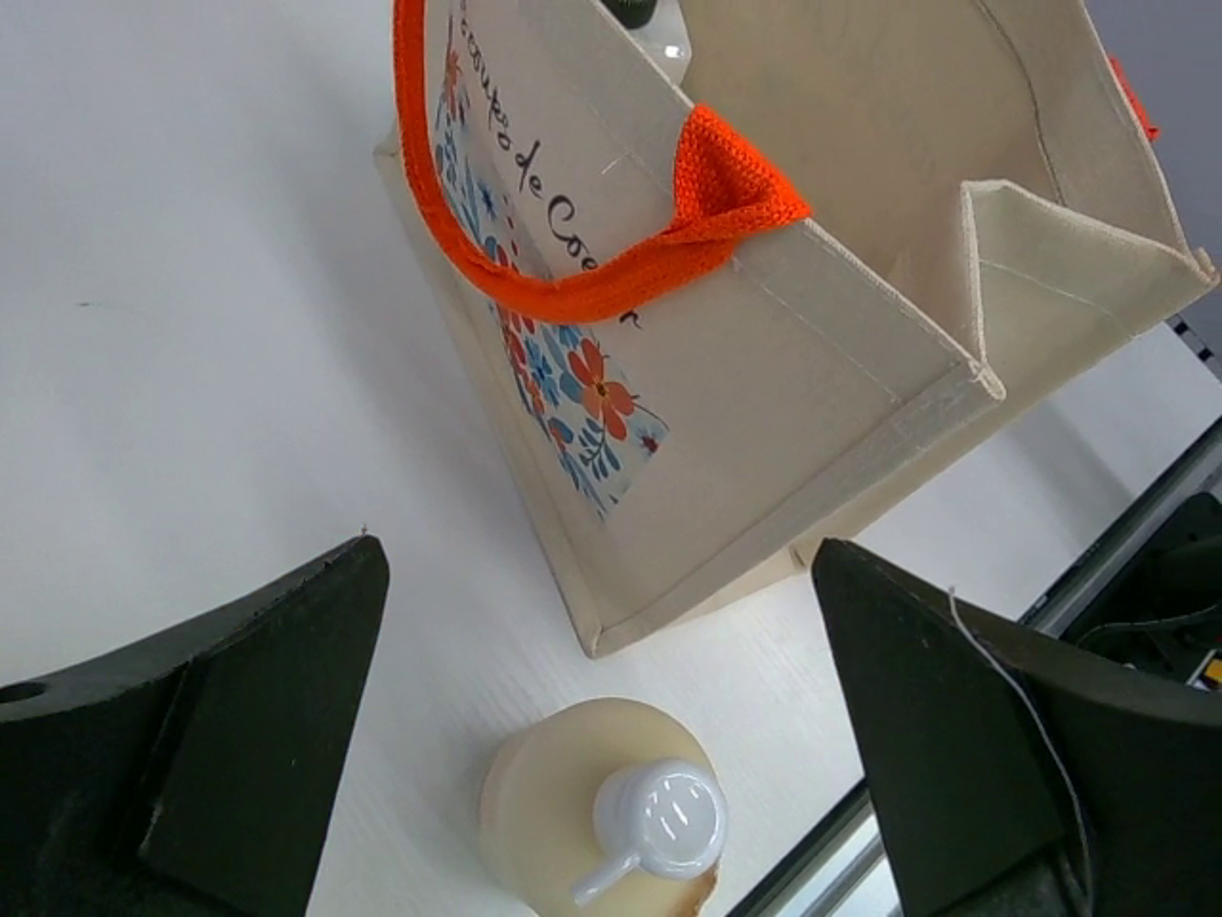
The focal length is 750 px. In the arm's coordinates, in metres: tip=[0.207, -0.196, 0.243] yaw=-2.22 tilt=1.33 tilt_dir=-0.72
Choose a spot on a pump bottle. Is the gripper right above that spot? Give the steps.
Pump bottle: pixel (556, 812)
Going straight down, the gripper lands at: (473, 711)
Gap right in the image ≈ 0.016 m
Gap up in the image ≈ -0.044 m
Image right, in the arm's axes = (cos(yaw), sin(yaw)) = (cos(-2.22), sin(-2.22)) = (-0.605, -0.797)
Image up, in the arm's axes = (-sin(yaw), cos(yaw)) = (0.797, -0.605)
Move = gap right × image right + gap up × image up = 0.016 × (-0.605, -0.797) + (-0.044) × (0.797, -0.605) = (-0.045, 0.014) m
Target = tip + move = (0.207, -0.196) + (-0.045, 0.014) = (0.162, -0.182) m
Length of the move = √((-0.045)² + 0.014²) = 0.047 m
Lined up (within 0.02 m)? 0.047 ≥ 0.02, so no
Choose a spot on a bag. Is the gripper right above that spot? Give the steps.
Bag: pixel (802, 365)
Going straight down, the gripper lands at: (473, 711)
Gap right in the image ≈ 0.056 m
Gap up in the image ≈ 0.063 m
Image right, in the arm's axes = (cos(yaw), sin(yaw)) = (cos(-2.22), sin(-2.22)) = (-0.605, -0.797)
Image up, in the arm's axes = (-sin(yaw), cos(yaw)) = (0.797, -0.605)
Move = gap right × image right + gap up × image up = 0.056 × (-0.605, -0.797) + 0.063 × (0.797, -0.605) = (0.016, -0.083) m
Target = tip + move = (0.207, -0.196) + (0.016, -0.083) = (0.223, -0.279) m
Length of the move = √(0.016² + (-0.083)²) = 0.085 m
Lined up (within 0.02 m)? 0.085 ≥ 0.02, so no
